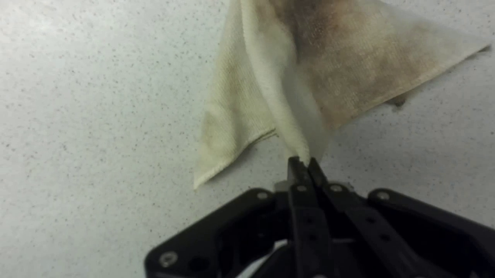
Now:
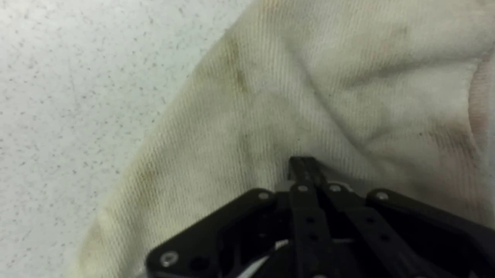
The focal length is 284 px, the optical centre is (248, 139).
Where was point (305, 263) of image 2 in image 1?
on the gripper
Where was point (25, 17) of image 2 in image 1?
out of view
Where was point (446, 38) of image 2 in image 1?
out of view
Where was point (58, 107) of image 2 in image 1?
[152, 15]
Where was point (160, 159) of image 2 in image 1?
[235, 31]
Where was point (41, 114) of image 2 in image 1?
[141, 24]
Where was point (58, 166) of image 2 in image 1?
[160, 62]
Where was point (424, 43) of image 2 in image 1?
out of view
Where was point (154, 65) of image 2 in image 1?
out of view
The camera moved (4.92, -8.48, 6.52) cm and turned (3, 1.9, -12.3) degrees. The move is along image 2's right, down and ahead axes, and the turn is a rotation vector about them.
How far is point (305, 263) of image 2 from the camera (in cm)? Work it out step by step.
Same point in image 1: it moves with the camera, so can't triangulate
Depth by eye ≈ 7.5 cm
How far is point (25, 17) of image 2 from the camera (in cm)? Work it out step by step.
Same point in image 1: out of view, so can't triangulate
Depth by eye ≈ 15.7 cm
